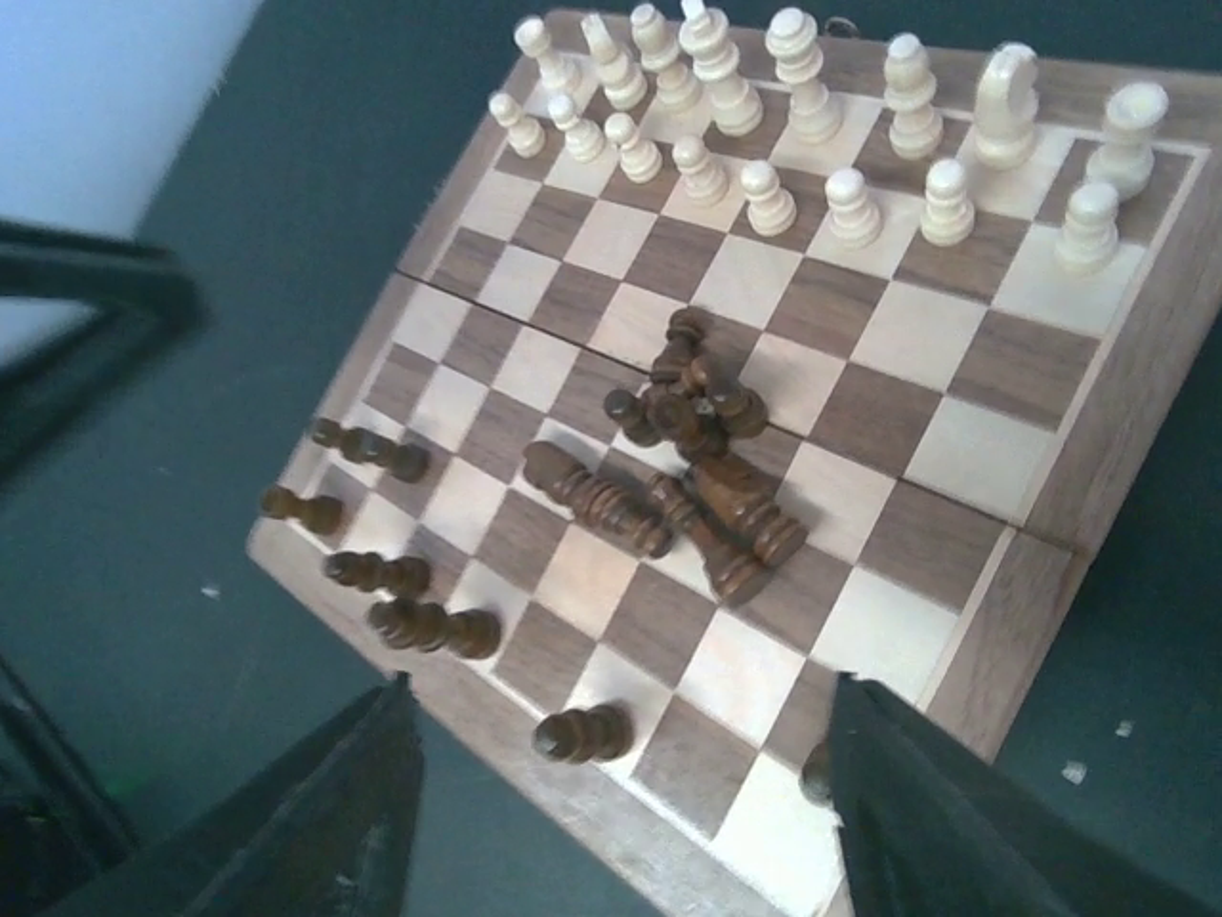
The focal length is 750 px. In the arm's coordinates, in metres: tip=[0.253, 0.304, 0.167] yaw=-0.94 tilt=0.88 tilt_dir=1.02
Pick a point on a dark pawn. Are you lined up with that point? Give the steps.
Dark pawn: pixel (575, 736)
Going straight down, the gripper lands at: (822, 725)
Offset right in the image ≈ -0.061 m
Offset up in the image ≈ -0.002 m
Image right, in the arm's axes = (cos(yaw), sin(yaw)) = (cos(-0.94), sin(-0.94)) = (0.590, -0.808)
Image up, in the arm's axes = (-sin(yaw), cos(yaw)) = (0.808, 0.590)
Move = offset right × image right + offset up × image up = -0.061 × (0.590, -0.808) + (-0.002) × (0.808, 0.590) = (-0.038, 0.048) m
New position = tip + move = (0.253, 0.304) + (-0.038, 0.048) = (0.215, 0.352) m
Distance to move = √((-0.038)² + 0.048²) = 0.061 m
Lined up (within 0.02 m)? 0.061 ≥ 0.02, so no
